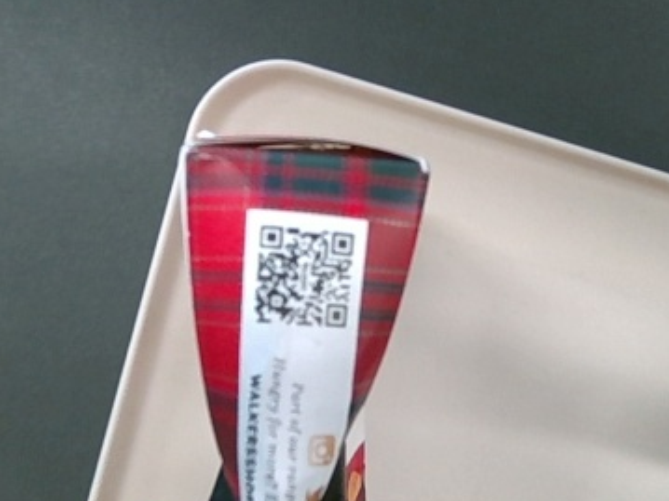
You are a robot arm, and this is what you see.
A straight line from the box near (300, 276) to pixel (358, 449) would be 4.6 inches long.
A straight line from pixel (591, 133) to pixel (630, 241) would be 1.8 inches long.
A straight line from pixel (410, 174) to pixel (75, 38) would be 8.1 inches long.
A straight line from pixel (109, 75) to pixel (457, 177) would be 5.5 inches long.
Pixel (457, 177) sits 11.2 inches from the camera.
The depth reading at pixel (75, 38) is 10.7 inches.
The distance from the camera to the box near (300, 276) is 4.4 inches.
